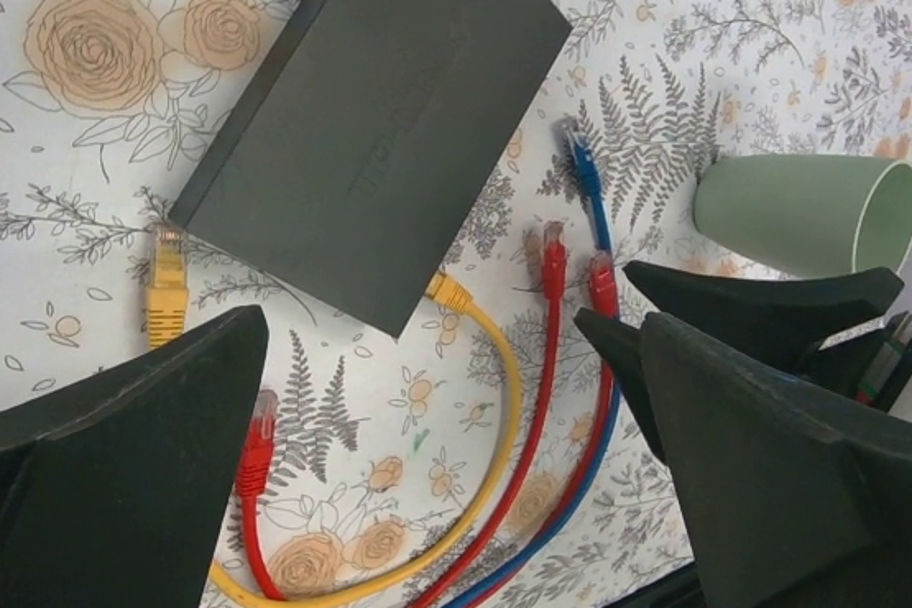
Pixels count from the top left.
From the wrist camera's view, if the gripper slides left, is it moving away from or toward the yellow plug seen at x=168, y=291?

Toward

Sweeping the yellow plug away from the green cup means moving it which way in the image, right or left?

Left

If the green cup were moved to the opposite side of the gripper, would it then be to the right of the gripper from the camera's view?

No

